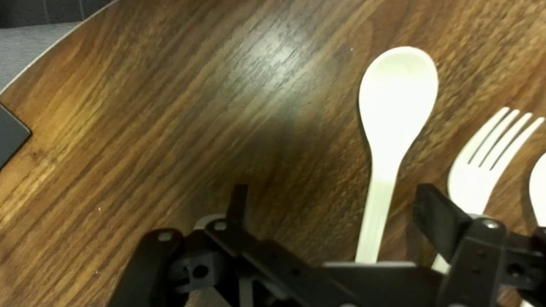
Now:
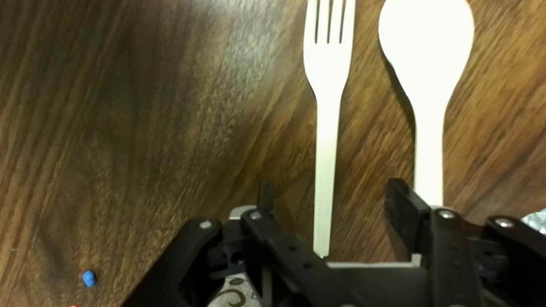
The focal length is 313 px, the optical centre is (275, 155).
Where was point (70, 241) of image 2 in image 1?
hidden
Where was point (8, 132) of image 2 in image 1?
[138, 159]
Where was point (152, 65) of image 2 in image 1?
[305, 137]
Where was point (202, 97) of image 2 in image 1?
[341, 180]
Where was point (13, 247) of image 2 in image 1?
[98, 270]
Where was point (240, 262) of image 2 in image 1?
on the gripper
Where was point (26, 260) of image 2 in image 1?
[107, 286]
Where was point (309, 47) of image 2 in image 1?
[459, 165]
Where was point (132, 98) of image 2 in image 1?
[273, 161]
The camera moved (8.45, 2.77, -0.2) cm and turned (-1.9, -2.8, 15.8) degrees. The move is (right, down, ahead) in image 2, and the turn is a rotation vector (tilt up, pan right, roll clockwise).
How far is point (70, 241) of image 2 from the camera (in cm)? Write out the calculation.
Match in image 1: hidden, so can't triangulate
Depth: about 18.3 cm
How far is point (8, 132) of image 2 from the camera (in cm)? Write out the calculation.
Match in image 1: (138, 159)
Lens distortion: small
With the camera's turn undone = (138, 159) rotated by (1.9, 2.8, -15.8) degrees = (161, 183)
Shift in x = 161 - 8 = 153 px
Pixels from centre = 161 - 275 = -114 px
Depth = (focal length * move right - pixels from centre * move ahead) / shift = (313 * 8.45 - (-114) * (-0.2)) / 153 = (2644.85 - 22.8) / 153 = 2622.05 / 153 = 17.1 cm
